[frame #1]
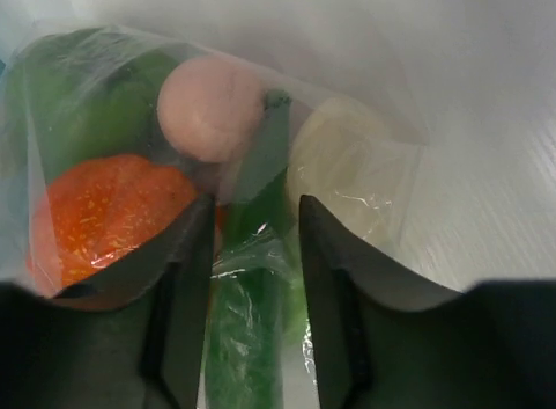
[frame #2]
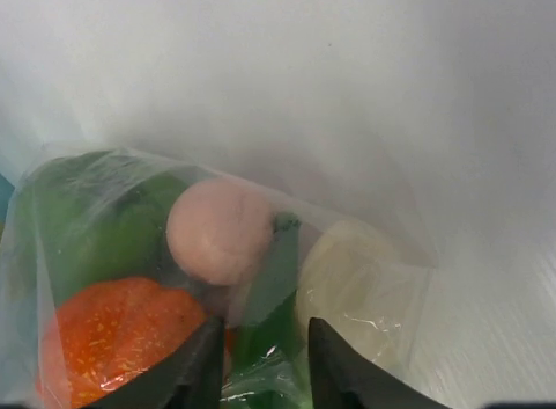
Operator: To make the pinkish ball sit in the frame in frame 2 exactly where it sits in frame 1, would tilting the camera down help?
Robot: yes
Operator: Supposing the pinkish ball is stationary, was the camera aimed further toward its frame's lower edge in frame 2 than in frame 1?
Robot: no
